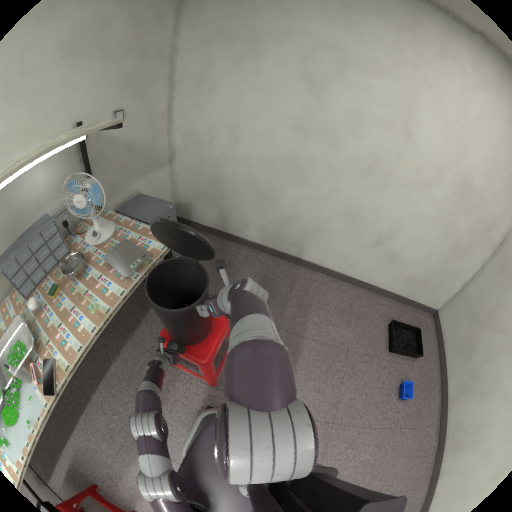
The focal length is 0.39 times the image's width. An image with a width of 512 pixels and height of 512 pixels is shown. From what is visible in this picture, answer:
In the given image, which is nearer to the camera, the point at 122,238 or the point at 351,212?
the point at 122,238

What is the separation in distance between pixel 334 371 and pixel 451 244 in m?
1.47

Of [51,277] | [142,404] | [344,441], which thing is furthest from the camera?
[344,441]

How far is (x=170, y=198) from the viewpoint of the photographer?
189.1 cm

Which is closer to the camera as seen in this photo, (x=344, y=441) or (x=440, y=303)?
(x=344, y=441)

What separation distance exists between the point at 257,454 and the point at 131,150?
1696 mm

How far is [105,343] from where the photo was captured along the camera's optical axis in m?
1.11

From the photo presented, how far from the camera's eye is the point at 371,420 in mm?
947

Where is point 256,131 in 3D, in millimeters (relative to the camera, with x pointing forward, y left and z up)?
(1266, -4, 901)

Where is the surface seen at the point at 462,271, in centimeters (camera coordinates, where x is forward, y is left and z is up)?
(122.9, -203.4, -15.3)

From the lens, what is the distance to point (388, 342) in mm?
1428

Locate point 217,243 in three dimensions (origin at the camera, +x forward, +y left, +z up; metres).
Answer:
(2.022, 0.392, 0.127)

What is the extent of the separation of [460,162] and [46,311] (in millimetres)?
2569

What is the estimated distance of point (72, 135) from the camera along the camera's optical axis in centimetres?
42.8

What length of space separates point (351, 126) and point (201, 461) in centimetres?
173.7

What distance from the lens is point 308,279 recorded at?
1.85 metres

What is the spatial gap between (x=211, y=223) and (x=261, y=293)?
1.76 meters

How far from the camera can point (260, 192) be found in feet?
5.25

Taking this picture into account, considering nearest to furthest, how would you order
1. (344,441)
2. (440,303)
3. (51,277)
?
(51,277) < (344,441) < (440,303)

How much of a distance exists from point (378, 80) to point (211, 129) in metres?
1.27

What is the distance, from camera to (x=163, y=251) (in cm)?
89.1

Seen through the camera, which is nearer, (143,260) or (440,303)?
(143,260)

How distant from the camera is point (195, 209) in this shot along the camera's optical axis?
6.453 feet
